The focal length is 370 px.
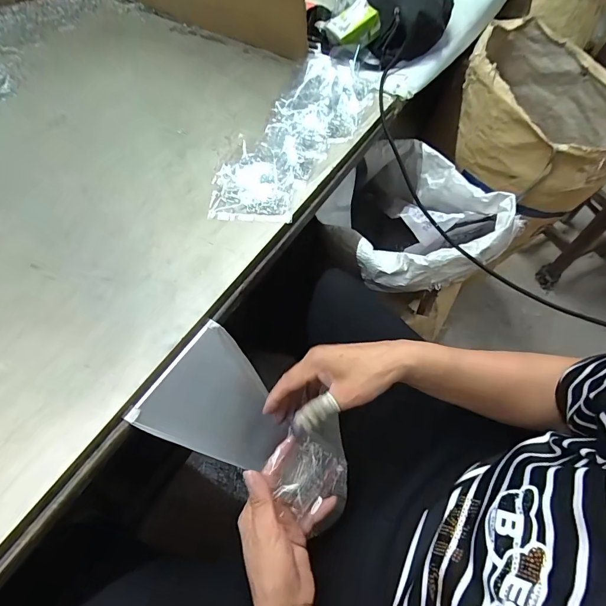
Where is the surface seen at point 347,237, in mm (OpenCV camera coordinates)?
(72, -108, 602)

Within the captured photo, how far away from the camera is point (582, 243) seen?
1222 millimetres

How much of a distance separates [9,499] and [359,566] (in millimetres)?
338

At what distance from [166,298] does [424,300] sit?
0.467 m

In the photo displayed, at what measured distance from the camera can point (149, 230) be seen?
1.381ft

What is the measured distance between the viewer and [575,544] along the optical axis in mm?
210

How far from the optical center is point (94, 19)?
0.675m

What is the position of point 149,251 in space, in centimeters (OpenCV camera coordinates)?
(-16.9, -5.7, 40.6)

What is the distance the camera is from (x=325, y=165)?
0.492 metres

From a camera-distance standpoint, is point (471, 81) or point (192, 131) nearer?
point (192, 131)

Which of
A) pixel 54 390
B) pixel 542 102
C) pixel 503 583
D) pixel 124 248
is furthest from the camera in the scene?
pixel 542 102

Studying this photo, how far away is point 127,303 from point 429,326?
713mm

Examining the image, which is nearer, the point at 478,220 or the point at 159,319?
the point at 159,319

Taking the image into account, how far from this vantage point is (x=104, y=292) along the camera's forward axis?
0.381 m

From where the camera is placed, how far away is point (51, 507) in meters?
0.292

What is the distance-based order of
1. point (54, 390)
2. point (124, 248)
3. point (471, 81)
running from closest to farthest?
point (54, 390), point (124, 248), point (471, 81)

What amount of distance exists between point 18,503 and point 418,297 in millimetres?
596

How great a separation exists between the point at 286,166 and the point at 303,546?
16.88 inches

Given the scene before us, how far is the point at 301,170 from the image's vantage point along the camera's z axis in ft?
1.568

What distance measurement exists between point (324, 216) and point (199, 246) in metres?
0.332

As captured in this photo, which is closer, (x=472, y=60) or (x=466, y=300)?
(x=472, y=60)

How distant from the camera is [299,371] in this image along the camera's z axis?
359 mm

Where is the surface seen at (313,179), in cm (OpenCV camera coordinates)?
(1.3, -16.0, 47.6)
